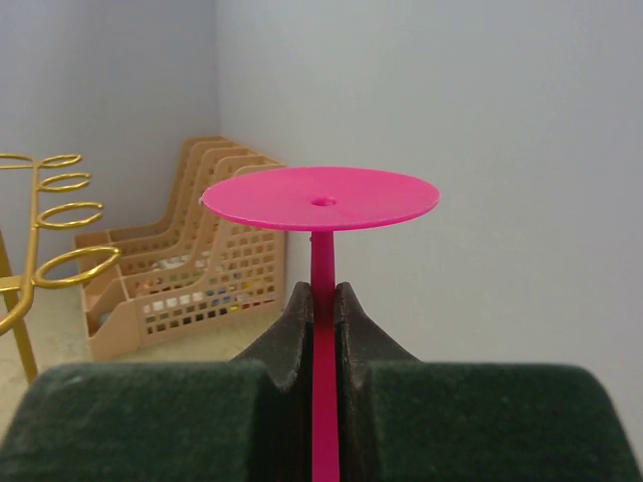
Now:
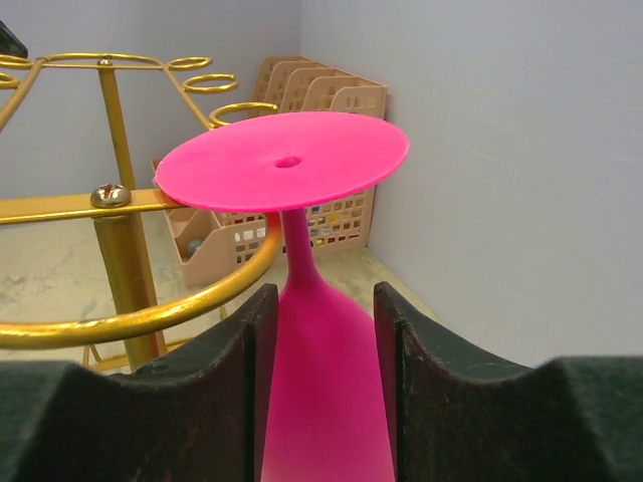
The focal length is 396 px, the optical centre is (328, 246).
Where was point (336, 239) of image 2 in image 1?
[250, 305]
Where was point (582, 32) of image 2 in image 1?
[407, 125]
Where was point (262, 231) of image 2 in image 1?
[172, 301]
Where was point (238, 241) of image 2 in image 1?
[147, 313]
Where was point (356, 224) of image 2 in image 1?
[270, 289]
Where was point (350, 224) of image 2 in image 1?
[263, 290]
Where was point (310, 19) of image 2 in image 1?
[227, 104]
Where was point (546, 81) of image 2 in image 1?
[390, 163]
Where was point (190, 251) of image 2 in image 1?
[100, 325]
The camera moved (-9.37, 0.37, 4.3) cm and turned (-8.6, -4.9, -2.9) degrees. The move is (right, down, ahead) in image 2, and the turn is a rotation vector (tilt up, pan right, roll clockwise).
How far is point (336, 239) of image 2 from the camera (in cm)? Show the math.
Same point in image 1: (250, 305)
Lens distortion: small
Without the rotation = (250, 305) rotated by (8.6, 4.9, 2.9) degrees = (284, 242)
Shift in x = 284 - 336 = -52 px
Pixels from centre = 284 - 328 = -44 px
Depth = (focal length * move right - pixels from centre * move ahead) / shift = (396 * (-9.37) - (-44) * 4.3) / (-52) = (-3710.52 - (-189.2)) / (-52) = -3521.32 / (-52) = 67.7 cm
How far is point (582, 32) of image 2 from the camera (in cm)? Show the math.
Same point in image 1: (407, 125)
Lens distortion: small
Without the rotation = (407, 125) rotated by (8.6, 4.9, 2.9) degrees = (457, 58)
Shift in x = 457 - 582 = -125 px
Pixels from centre = 457 - 328 = 129 px
Depth = (focal length * move right - pixels from centre * move ahead) / shift = (396 * (-9.37) - 129 * 4.3) / (-125) = (-3710.52 - 554.7) / (-125) = -4265.22 / (-125) = 34.1 cm
